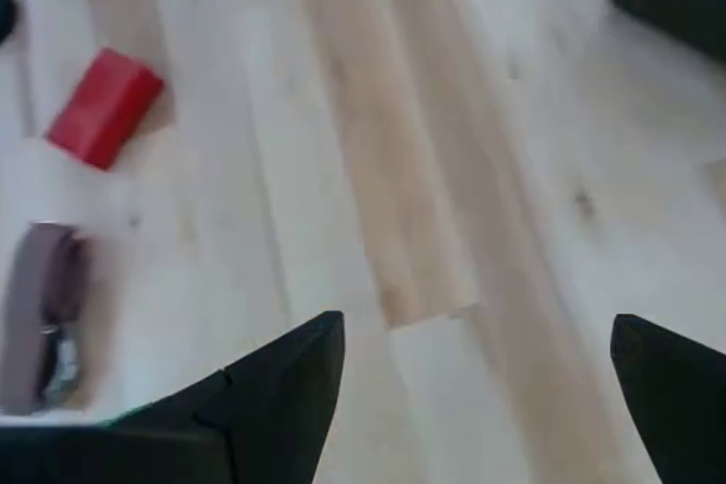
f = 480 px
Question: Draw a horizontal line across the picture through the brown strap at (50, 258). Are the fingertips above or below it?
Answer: below

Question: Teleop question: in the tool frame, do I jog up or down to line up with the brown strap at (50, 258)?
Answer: down

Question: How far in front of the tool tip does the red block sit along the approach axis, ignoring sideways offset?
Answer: 175mm

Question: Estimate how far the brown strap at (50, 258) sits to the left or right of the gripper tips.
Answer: left by 199mm

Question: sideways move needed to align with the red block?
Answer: left by 182mm

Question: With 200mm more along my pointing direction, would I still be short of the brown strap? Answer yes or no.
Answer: no

